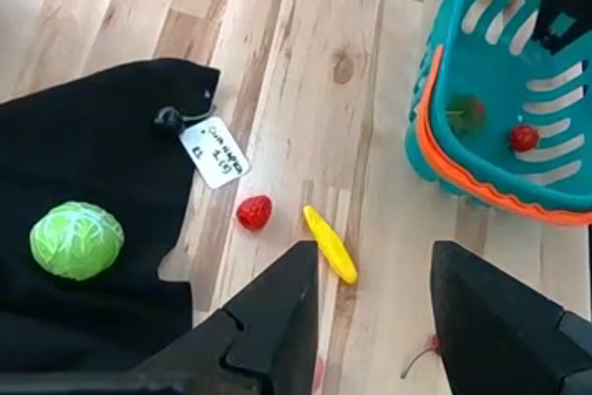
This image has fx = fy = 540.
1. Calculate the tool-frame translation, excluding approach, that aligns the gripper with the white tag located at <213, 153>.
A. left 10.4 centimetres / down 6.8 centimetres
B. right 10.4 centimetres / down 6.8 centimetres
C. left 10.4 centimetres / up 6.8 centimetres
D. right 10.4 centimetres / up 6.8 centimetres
A
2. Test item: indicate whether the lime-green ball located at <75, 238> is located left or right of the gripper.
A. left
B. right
A
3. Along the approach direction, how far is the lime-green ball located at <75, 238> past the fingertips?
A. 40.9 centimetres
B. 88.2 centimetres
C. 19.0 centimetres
C
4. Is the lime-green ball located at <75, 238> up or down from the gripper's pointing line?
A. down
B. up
A
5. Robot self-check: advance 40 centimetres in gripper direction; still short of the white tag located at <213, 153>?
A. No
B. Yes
A
